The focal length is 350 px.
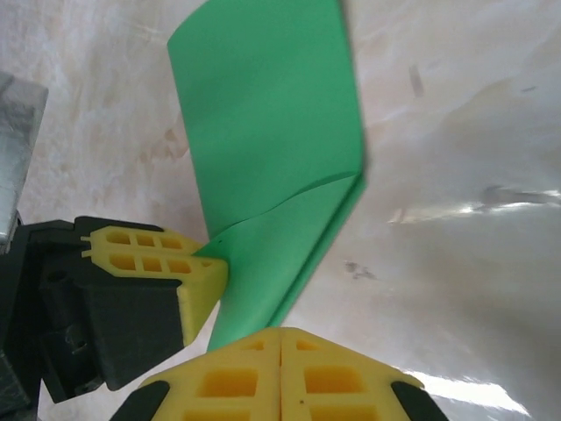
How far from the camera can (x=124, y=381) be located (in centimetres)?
13.6

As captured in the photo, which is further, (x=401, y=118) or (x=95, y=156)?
(x=95, y=156)

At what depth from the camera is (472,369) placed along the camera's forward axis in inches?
3.99

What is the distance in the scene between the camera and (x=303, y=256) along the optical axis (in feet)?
0.45

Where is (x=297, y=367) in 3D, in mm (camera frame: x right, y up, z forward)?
(3, -31, 68)

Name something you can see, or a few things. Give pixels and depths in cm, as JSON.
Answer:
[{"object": "paper", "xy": [272, 132], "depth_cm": 15.1}]

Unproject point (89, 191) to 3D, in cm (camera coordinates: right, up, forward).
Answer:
(-16.8, 2.0, 30.1)

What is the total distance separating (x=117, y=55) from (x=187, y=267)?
19.1 centimetres

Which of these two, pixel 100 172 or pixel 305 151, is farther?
pixel 100 172

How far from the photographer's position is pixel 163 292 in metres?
0.13

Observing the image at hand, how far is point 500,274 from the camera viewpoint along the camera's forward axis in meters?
0.10

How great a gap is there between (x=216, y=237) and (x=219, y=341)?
48 millimetres

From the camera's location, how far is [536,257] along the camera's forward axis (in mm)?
90

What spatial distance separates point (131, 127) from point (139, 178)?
0.04 meters

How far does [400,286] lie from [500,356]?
33mm

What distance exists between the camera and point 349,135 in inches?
4.97

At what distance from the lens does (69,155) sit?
0.33 metres

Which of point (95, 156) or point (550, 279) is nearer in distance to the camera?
point (550, 279)
